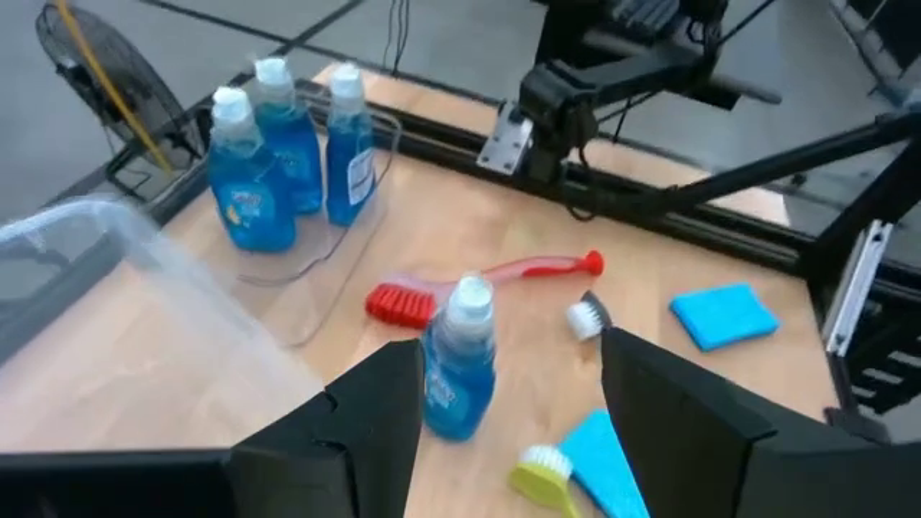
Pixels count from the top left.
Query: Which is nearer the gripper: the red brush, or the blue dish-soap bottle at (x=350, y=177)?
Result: red brush
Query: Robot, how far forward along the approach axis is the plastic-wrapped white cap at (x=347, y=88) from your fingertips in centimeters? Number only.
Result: 35.9
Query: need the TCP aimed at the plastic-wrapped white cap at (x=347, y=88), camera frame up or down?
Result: up
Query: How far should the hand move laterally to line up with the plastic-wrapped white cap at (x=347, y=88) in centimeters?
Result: left 11.8
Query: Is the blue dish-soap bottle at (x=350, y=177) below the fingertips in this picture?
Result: no
